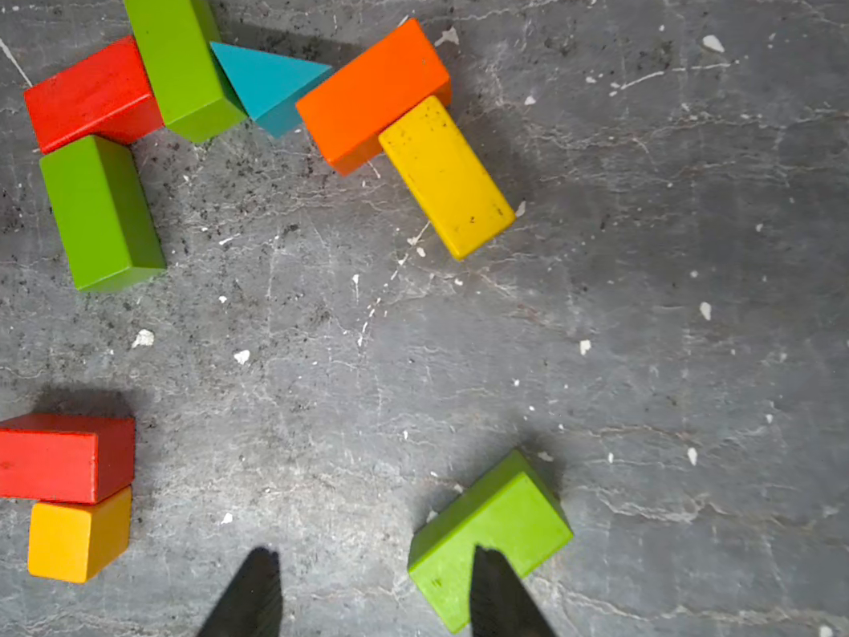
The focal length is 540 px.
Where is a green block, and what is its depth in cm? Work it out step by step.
Position in the image: (505, 513)
Edges: (422, 593), (550, 488)
Size in the image = √((550 − 422)² + (593 − 488)²) = 166 px
Physical size ≈ 6.3 cm
Depth = focal length × physical size ÷ size in the image = 540 × 6.3 ÷ 166 = 20.5 cm
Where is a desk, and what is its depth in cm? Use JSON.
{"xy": [805, 282], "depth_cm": 22.0}
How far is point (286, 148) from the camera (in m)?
0.26
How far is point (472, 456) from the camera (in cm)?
23.9
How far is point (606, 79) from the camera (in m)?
0.23
